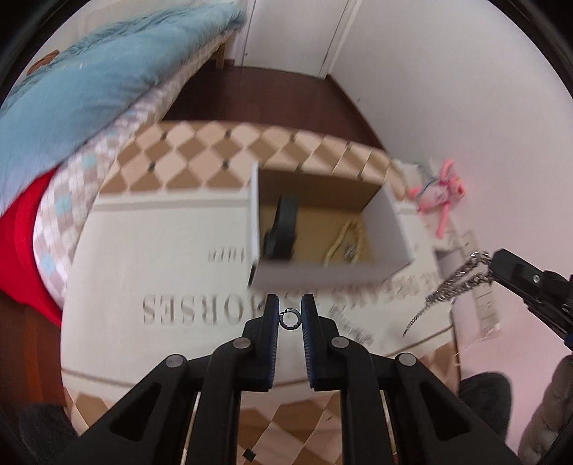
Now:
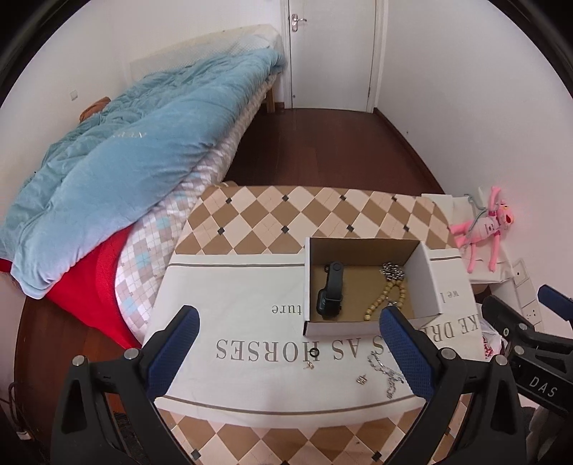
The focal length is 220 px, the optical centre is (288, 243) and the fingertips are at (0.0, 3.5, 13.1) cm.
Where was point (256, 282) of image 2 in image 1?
[190, 222]
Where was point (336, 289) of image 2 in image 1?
[289, 225]
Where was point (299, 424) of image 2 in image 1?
[257, 402]
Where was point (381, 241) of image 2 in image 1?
[339, 181]
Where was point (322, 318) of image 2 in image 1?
[271, 264]
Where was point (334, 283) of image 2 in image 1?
[286, 217]
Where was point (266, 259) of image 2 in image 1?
[203, 196]
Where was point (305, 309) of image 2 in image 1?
[252, 249]
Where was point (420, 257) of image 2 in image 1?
[382, 202]
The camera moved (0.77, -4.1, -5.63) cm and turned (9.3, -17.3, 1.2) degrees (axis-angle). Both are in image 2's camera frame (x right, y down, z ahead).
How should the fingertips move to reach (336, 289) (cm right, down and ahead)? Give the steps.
Same point in image 1: (289, 225)
Lens distortion: small
Without the rotation = (289, 225) rotated by (-9.3, 17.3, -1.2) degrees = (358, 260)
Shift in y = 260 - 289 = -29 px
Pixels from centre = 260 - 243 = 17 px
Depth = (focal length * move down - pixels from centre * move ahead) / shift = (220 * (-4.1) - 17 * (-5.63)) / (-29) = (-902 - (-95.71)) / (-29) = -806.29 / (-29) = 27.8 cm
Right of the camera ≈ 6.3 cm
Down from the camera ≈ 6.1 cm
From the fingertips = (right, down, depth) - fingertips = (6.3, 6.1, 27.8) - (0.0, 3.5, 13.1) = (6.3, 2.6, 14.7) cm
Between the fingers? no
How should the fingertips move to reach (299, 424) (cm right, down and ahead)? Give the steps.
Same point in image 1: (257, 402)
Lens distortion: too large to triangulate
Depth ≈ 20.9 cm
Right of the camera ≈ 1.4 cm
Down from the camera ≈ 23.2 cm
From the fingertips = (right, down, depth) - fingertips = (1.4, 23.2, 20.9) - (0.0, 3.5, 13.1) = (1.4, 19.7, 7.8) cm
Between the fingers? no
